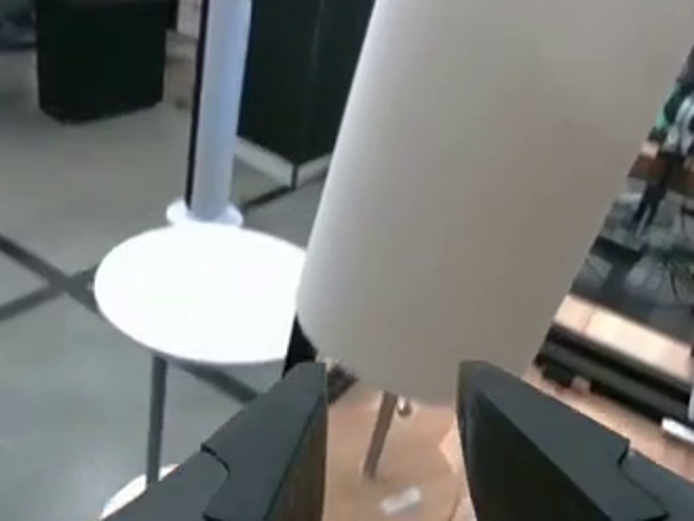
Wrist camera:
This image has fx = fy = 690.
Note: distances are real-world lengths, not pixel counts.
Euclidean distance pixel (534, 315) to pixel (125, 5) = 339cm
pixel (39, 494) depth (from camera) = 149cm
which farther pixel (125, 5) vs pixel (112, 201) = pixel (125, 5)
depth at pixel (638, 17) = 26cm
